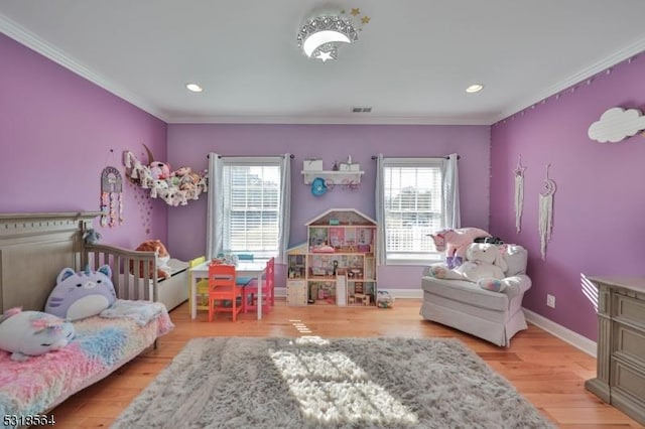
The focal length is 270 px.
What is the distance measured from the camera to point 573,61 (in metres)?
2.30

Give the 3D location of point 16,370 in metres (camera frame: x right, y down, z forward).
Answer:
(-1.64, 0.83, 1.43)

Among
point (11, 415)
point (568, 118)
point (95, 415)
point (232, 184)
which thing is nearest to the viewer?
point (11, 415)

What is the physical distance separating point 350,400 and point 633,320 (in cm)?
185

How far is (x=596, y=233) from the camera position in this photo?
2346 mm

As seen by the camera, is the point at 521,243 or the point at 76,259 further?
the point at 521,243

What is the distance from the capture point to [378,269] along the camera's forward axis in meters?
3.76

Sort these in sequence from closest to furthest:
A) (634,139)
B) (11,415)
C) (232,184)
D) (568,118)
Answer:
(11,415), (634,139), (568,118), (232,184)

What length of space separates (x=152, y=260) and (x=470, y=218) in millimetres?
3900

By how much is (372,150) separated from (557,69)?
202cm

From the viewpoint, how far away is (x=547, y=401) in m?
1.81

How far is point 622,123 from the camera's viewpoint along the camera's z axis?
6.92 feet

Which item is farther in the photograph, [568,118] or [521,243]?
[521,243]

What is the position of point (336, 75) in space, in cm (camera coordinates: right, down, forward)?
(13, -132, 252)

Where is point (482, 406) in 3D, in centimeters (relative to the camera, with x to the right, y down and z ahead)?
(102, 123, 171)

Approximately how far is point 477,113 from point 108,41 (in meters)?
3.99

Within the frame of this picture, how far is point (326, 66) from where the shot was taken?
2.38 meters

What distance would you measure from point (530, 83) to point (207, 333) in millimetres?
4128

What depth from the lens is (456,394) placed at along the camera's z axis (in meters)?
1.82

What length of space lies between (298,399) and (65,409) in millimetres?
1483

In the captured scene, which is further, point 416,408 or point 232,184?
point 232,184

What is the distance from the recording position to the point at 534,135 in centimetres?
301

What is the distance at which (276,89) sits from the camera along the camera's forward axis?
2.84 meters
